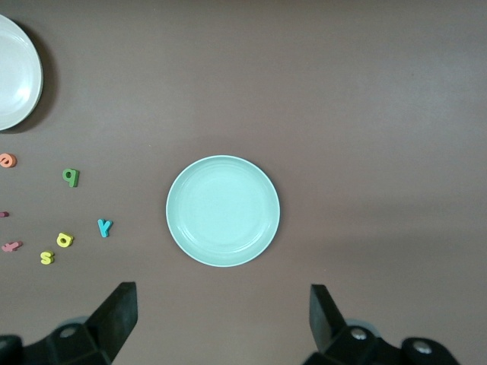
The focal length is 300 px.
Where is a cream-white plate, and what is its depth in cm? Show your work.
Location: (20, 68)
Endpoints: (21, 30), (21, 121)
Apparent span = 121 − 30 = 91 px
Physical span ≈ 15.2 cm
Distance = focal length × physical span / apparent span = 300 × 15.2 / 91 = 50.1 cm
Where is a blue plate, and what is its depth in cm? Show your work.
Location: (222, 205)
Endpoints: (183, 171), (262, 250)
Apparent span = √((262 − 183)² + (250 − 171)²) = 112 px
Physical span ≈ 19.8 cm
Distance = focal length × physical span / apparent span = 300 × 19.8 / 112 = 53.0 cm
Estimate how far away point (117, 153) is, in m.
0.534
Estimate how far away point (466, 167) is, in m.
0.514
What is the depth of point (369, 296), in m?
0.550
